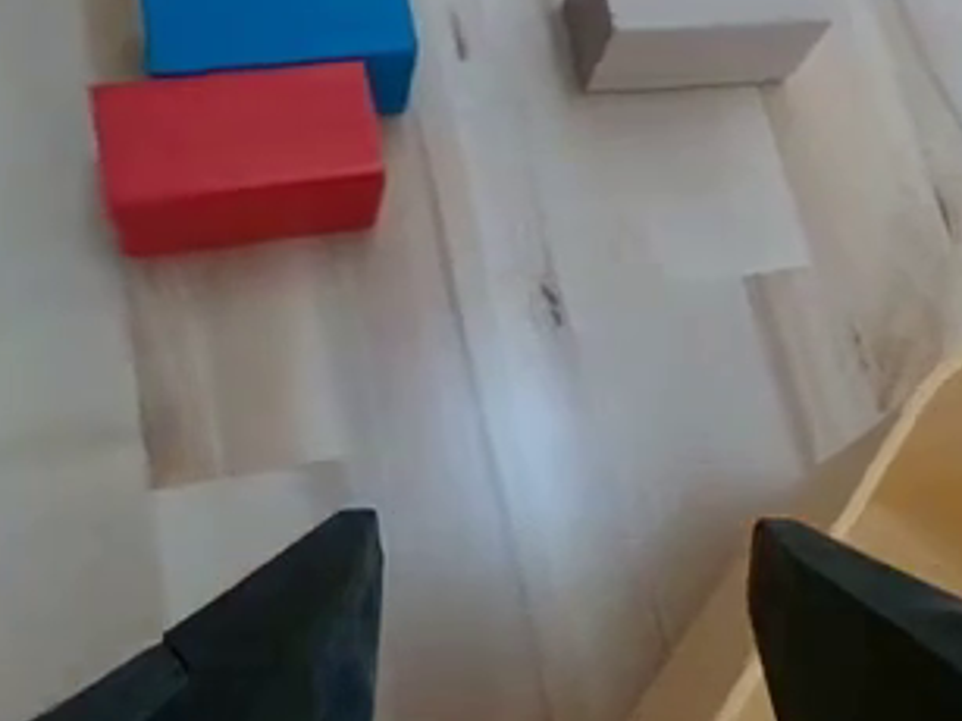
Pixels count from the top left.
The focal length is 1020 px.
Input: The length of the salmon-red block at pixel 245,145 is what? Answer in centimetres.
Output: 6.0 centimetres, roughly.
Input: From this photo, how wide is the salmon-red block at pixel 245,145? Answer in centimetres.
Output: 3.8 centimetres, roughly.
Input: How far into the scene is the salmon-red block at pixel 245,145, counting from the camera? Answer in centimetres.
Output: 21.9 centimetres or so.
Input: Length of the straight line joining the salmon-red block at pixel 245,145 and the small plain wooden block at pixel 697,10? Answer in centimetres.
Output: roughly 11.6 centimetres
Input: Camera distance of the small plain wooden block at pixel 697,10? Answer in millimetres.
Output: Somewhere near 249 millimetres.
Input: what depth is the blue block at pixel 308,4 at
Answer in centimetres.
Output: Approximately 23.0 centimetres.
